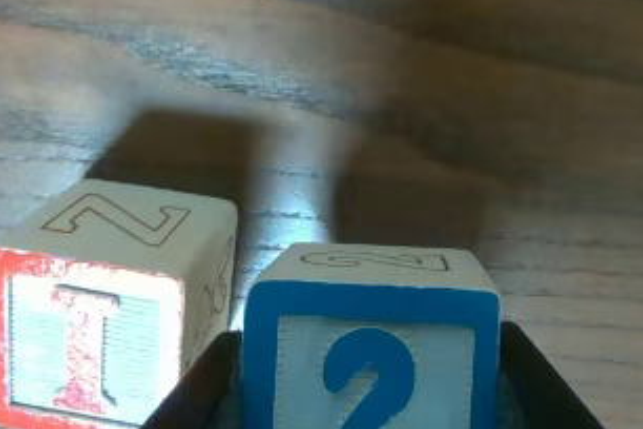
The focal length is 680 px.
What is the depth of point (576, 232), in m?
0.119
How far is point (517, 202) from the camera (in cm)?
11.8
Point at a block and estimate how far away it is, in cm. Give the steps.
Pixel: (372, 320)
Edge pixels: (244, 376), (493, 386)
Span in pixels = √((493 - 244)² + (386 - 376)²) = 249 px
Physical span ≈ 2.9 cm
Depth = focal length × physical span / span in pixels = 680 × 2.9 / 249 = 7.9 cm
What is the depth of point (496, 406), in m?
0.078
